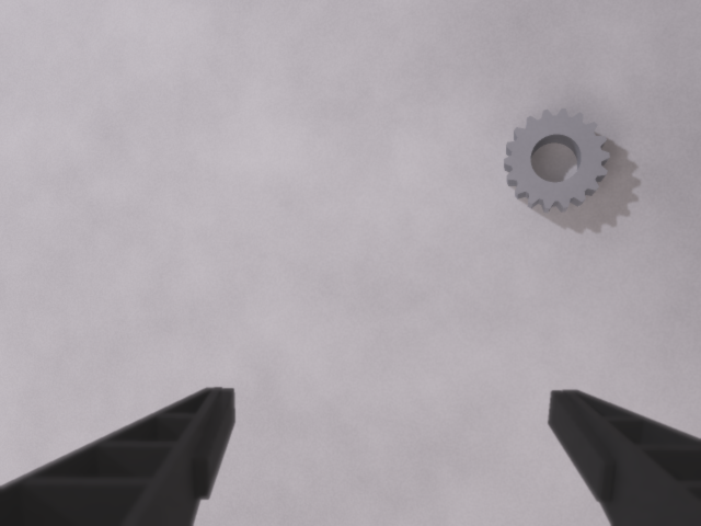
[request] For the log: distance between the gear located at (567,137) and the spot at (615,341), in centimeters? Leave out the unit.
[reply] 6.4
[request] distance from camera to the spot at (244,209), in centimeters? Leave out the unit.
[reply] 22.8
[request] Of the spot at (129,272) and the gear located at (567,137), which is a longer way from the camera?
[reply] spot at (129,272)
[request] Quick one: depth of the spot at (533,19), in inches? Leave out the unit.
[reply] 8.1
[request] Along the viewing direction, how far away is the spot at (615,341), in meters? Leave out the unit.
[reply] 0.196
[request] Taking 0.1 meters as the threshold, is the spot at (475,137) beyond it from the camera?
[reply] yep
